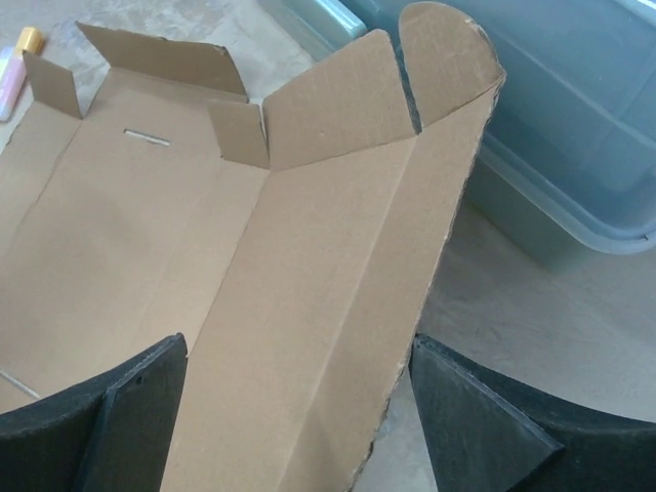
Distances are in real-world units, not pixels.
the spot at pixel (651, 40) to the spot at pixel (422, 269) dist ... 10.0 cm
the spot at pixel (592, 210) to the spot at pixel (395, 326) dist ... 10.8 cm
the spot at pixel (646, 275) to the spot at pixel (433, 174) dist ... 19.8 cm
the spot at pixel (592, 210) camera range ... 20.3 cm
depth at the spot at pixel (433, 174) ... 19.1 cm
the spot at pixel (422, 269) camera range ... 17.0 cm
